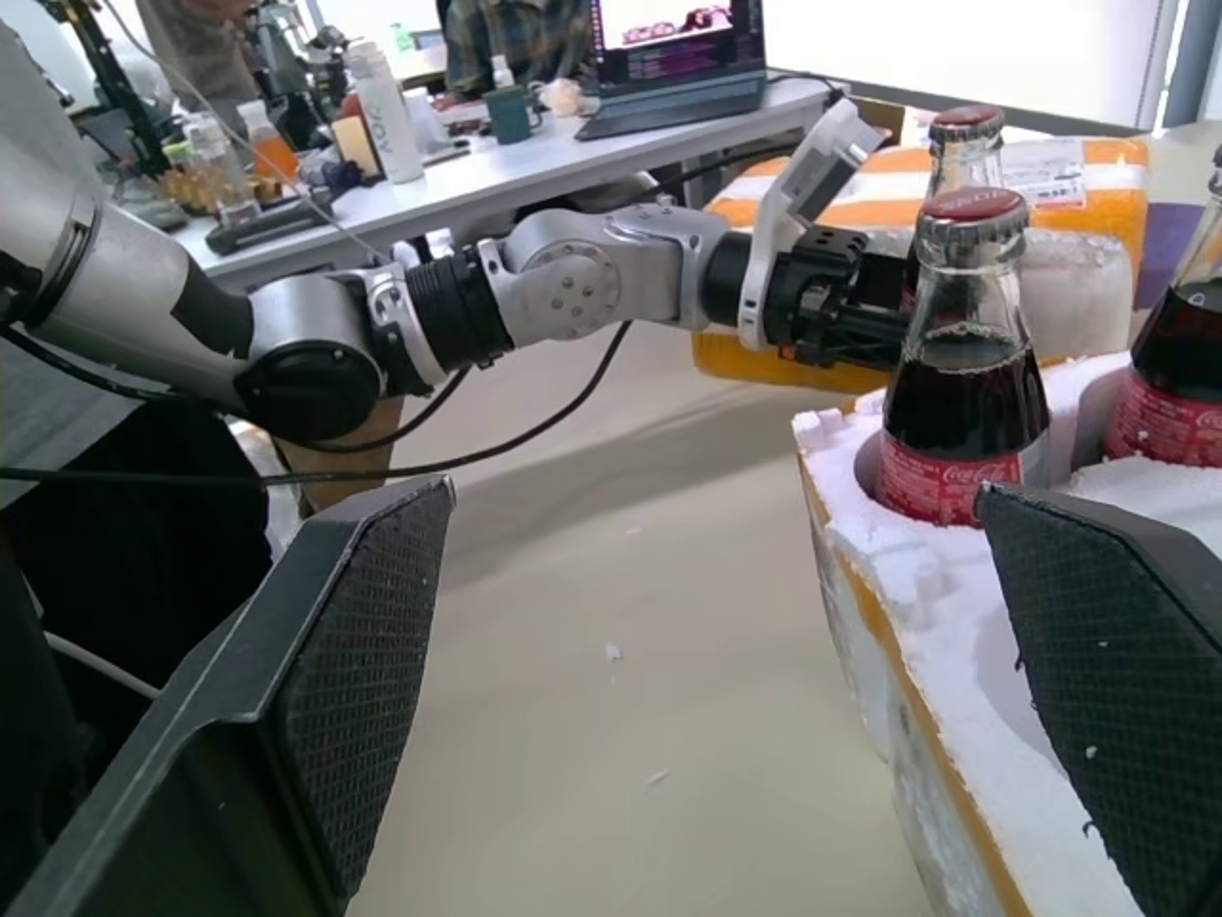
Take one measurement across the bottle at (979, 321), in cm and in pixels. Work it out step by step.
Physical span ≈ 9.7 cm
Edges: (958, 524), (994, 190)
Span in pixels = √((994 − 958)² + (524 − 190)²) = 336 px
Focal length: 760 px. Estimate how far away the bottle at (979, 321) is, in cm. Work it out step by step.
Depth = focal length × physical span ÷ span in pixels = 760 × 9.7 ÷ 336 = 21.9 cm
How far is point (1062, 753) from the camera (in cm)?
7.8
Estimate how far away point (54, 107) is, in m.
0.54
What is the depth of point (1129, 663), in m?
0.07
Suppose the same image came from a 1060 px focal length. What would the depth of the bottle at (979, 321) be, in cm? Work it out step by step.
Depth = focal length × physical span ÷ span in pixels = 1060 × 9.7 ÷ 336 = 30.6 cm
